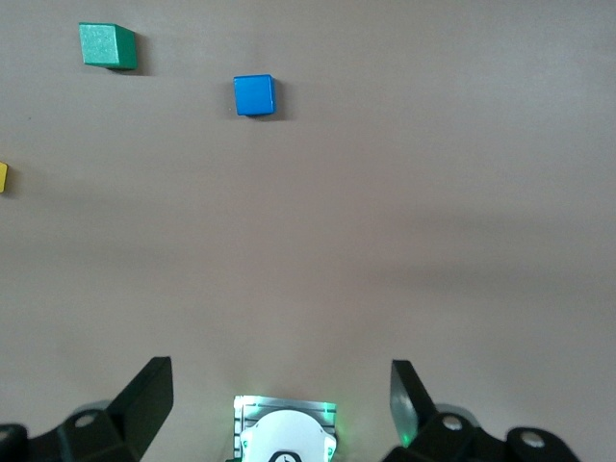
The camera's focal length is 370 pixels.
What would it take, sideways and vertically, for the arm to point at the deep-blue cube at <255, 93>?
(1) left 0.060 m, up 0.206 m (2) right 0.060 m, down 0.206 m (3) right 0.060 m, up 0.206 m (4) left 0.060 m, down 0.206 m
(1) left 0.060 m, up 0.206 m
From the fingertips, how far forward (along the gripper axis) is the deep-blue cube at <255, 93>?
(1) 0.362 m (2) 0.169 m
(1) 0.362 m
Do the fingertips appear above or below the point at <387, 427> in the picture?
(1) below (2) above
(2) above
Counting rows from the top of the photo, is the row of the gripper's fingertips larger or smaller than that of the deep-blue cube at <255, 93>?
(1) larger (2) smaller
(1) larger
